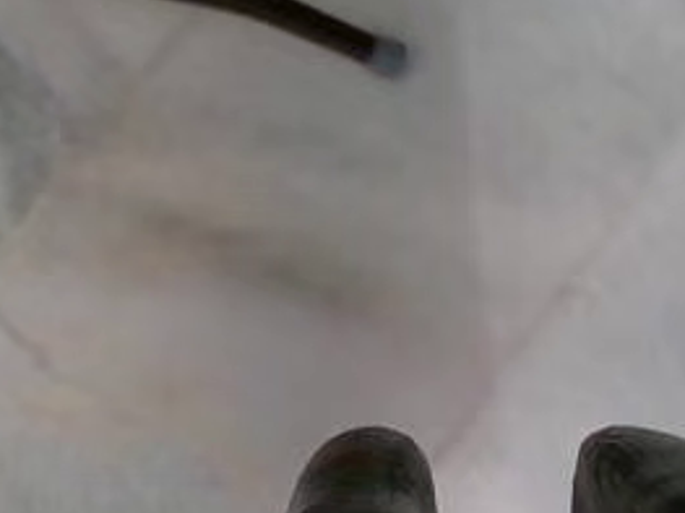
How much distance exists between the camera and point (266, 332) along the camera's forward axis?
2.288ft

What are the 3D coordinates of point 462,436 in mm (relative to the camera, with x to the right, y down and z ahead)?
(77, 117, 669)

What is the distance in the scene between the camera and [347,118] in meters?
0.738

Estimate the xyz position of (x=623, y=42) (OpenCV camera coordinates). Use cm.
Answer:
(19.6, -14.6, 74.4)

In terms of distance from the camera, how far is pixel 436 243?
2.322 feet

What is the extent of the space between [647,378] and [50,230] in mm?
412

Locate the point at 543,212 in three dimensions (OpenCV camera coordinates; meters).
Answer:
(0.135, -0.028, 0.711)

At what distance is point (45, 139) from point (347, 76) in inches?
8.38

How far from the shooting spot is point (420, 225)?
0.712 meters

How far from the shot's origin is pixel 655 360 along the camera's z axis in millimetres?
677

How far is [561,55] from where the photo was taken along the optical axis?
74.4cm

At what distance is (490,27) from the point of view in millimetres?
754

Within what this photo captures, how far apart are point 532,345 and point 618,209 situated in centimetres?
11.1

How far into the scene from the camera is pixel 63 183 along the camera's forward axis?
2.429ft

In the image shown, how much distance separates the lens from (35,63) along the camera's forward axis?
0.769 m

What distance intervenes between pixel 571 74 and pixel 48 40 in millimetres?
367

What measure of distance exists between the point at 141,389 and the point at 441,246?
22.0 cm

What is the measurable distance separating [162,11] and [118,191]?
0.443 ft
